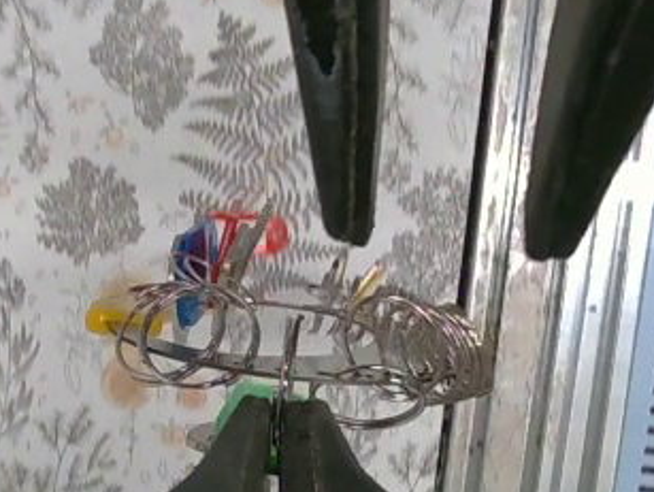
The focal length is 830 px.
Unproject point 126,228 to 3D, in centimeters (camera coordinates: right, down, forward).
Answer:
(-11.2, -0.9, 46.3)

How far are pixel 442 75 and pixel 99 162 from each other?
0.194 meters

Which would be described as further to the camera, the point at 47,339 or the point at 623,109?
the point at 47,339

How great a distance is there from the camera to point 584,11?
74 millimetres

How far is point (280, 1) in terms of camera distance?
1.490ft

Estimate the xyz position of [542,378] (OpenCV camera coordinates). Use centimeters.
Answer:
(11.6, 7.2, 44.8)

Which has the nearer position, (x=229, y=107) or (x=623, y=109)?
(x=623, y=109)

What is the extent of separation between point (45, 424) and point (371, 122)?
0.435 m

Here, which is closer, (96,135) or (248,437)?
(248,437)

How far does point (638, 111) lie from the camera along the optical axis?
0.256 feet

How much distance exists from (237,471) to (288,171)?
363 mm

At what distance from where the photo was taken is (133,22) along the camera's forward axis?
46.1 cm

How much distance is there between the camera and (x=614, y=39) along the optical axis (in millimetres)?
72

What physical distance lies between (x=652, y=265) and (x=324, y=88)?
40.1 centimetres

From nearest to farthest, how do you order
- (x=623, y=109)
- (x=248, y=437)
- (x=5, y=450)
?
(x=623, y=109) < (x=248, y=437) < (x=5, y=450)

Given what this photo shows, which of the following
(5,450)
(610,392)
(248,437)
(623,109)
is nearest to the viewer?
(623,109)

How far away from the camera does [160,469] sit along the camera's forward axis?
464 millimetres

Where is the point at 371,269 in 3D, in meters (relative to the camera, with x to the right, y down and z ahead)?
(0.024, 0.013, 0.452)

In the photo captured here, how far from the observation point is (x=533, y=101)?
0.446 metres

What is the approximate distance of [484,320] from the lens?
1.474 ft

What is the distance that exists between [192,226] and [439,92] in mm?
151

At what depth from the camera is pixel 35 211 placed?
467mm

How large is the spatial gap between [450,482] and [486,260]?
0.404ft
